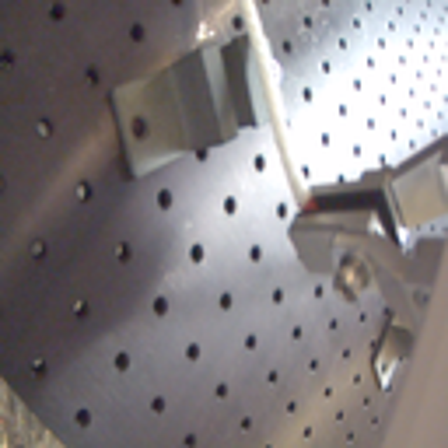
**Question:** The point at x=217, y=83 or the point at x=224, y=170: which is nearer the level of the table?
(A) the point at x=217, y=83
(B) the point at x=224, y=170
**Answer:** B

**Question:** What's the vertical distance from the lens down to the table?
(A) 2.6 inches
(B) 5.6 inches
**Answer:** B

